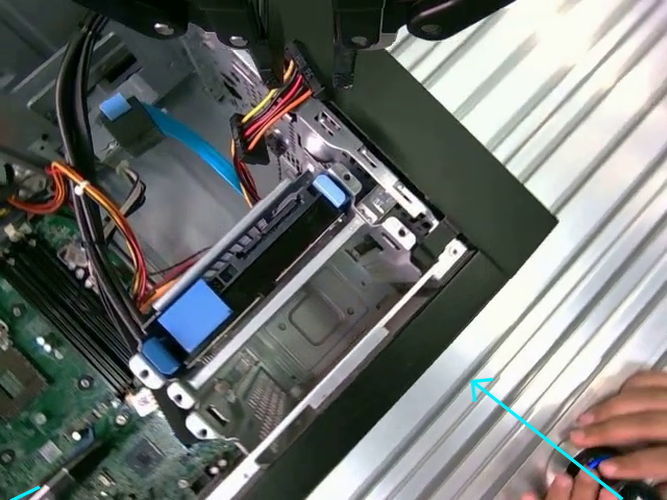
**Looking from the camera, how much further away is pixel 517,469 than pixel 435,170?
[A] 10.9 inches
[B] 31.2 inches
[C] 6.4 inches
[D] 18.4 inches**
[C]

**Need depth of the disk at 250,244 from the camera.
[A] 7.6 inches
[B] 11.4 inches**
[A]

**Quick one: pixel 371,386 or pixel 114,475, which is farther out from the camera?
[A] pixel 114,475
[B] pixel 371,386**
[A]

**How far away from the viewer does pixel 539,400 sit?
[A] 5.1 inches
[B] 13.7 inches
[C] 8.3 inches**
[B]

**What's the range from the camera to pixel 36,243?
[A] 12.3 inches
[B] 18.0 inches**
[A]

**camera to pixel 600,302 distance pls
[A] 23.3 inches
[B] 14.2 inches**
[B]

